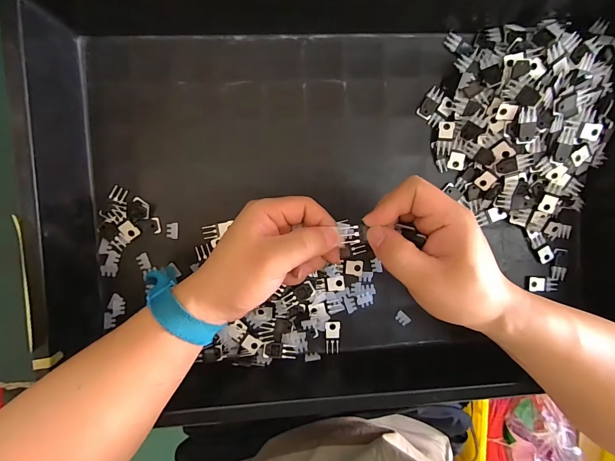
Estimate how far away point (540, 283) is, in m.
0.36
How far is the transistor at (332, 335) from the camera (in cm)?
35.5
